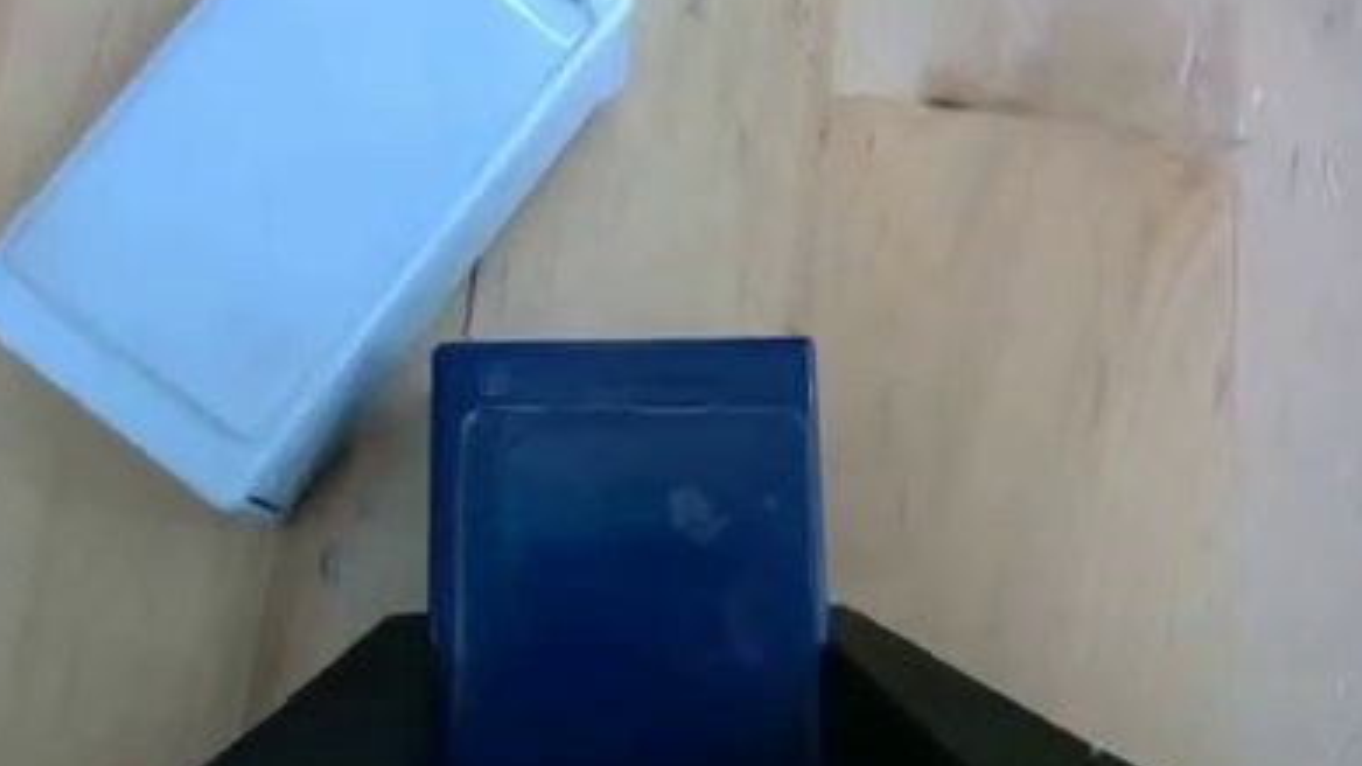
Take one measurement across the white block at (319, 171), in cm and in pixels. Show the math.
Actual size ≈ 3.6 cm
Opposite edges: (161, 46), (460, 282)
Size in the image = sqrt((460 - 161)^2 + (282 - 46)^2) = 381 px
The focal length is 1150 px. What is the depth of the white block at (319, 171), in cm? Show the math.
Distance = focal length * actual size / size in the image = 1150 * 3.6 / 381 = 10.9 cm
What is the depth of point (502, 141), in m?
0.107
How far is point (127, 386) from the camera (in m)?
0.104
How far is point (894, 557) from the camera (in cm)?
11.5
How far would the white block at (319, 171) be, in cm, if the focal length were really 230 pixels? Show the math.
Distance = focal length * actual size / size in the image = 230 * 3.6 / 381 = 2.2 cm
